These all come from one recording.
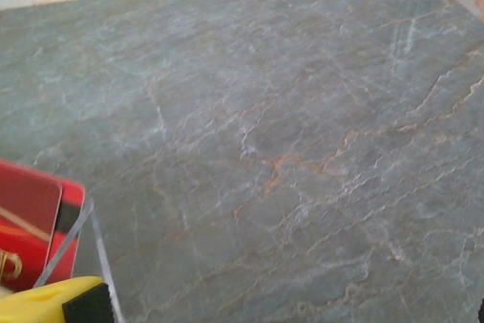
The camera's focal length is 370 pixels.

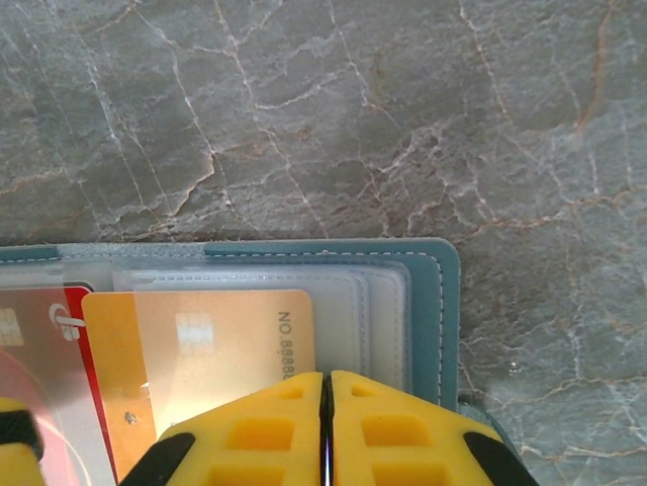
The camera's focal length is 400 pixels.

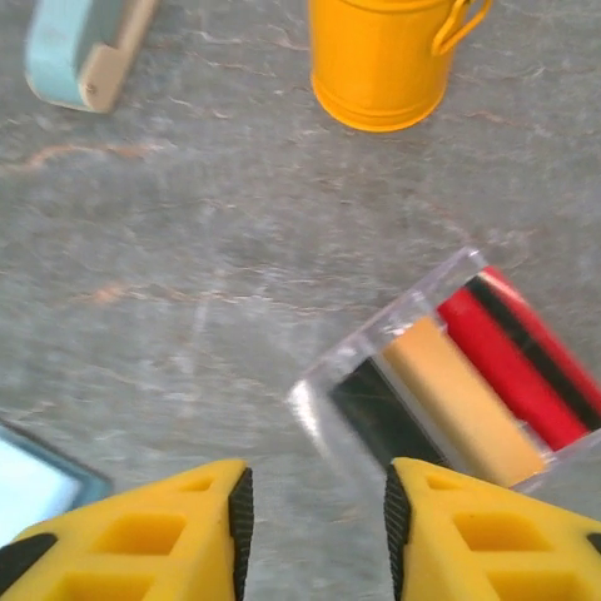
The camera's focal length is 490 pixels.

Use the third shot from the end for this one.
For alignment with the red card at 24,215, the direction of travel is left.
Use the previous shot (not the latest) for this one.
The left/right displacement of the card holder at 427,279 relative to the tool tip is 21mm right.
